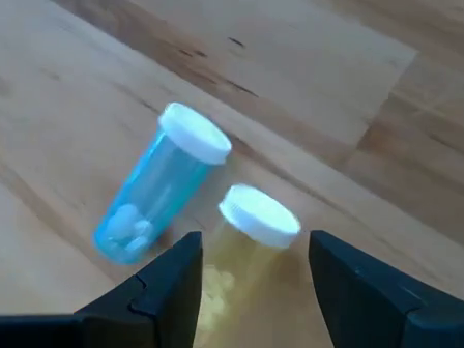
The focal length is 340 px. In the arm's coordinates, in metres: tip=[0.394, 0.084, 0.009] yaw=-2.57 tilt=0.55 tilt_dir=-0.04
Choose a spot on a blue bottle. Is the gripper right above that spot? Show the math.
Blue bottle: at (155, 186)
Where the gripper would land: (261, 243)
Error right in the picture ~ -0.039 m
Error up in the picture ~ 0.017 m
Picture right, in the arm's axes = (cos(yaw), sin(yaw)) = (cos(-2.57), sin(-2.57)) = (-0.841, -0.541)
Picture up, in the arm's axes = (-sin(yaw), cos(yaw)) = (0.541, -0.841)
Move = error right * picture right + error up * picture up = -0.039 * (-0.841, -0.541) + 0.017 * (0.541, -0.841) = (0.042, 0.007) m
New position = tip + move = (0.394, 0.084) + (0.042, 0.007) = (0.436, 0.091) m
Distance to move = sqrt(0.042**2 + 0.007**2) = 0.043 m
Lined up (within 0.02 m)? 0.043 >= 0.02, so no
